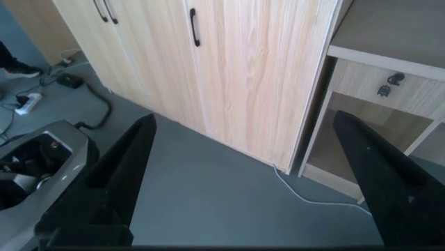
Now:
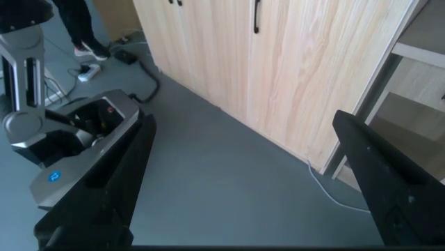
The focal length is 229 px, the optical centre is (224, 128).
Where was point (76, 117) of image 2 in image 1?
[14, 159]
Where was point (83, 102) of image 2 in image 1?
[21, 141]
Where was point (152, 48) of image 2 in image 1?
[96, 69]
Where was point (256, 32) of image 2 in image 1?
[198, 45]
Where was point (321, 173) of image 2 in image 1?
[287, 173]
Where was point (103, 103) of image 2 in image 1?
[46, 138]
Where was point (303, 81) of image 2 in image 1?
[252, 89]
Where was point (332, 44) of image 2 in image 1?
[272, 52]
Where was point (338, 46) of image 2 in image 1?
[278, 53]
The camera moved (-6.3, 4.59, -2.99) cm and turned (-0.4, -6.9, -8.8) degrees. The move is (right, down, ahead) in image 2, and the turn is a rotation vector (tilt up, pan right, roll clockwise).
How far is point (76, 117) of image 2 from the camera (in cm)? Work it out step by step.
Match in image 1: (14, 159)
Lens distortion: small
Without the rotation = (14, 159) rotated by (0.4, 6.9, 8.8) degrees = (58, 127)
Parallax in x = 58 - 76 = -18 px
Pixels from centre = 58 - 224 = -166 px
Depth = (focal length * move right - pixels from centre * move ahead) / parallax = (229 * (-6.3) - (-166) * (-2.99)) / (-18) = (-1442.7 - 496.34) / (-18) = -1939.04 / (-18) = 107.7 cm
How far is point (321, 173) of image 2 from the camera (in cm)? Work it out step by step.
Match in image 1: (287, 173)
Lens distortion: small
Without the rotation = (287, 173) rotated by (0.4, 6.9, 8.8) degrees = (310, 185)
Parallax in y = 185 - 173 = 12 px
Pixels from centre = 185 - 128 = 57 px
Depth = (focal length * move down - pixels from centre * move ahead) / parallax = (229 * 4.59 - 57 * (-2.99)) / 12 = (1051.11 - (-170.43)) / 12 = 1221.54 / 12 = 101.8 cm
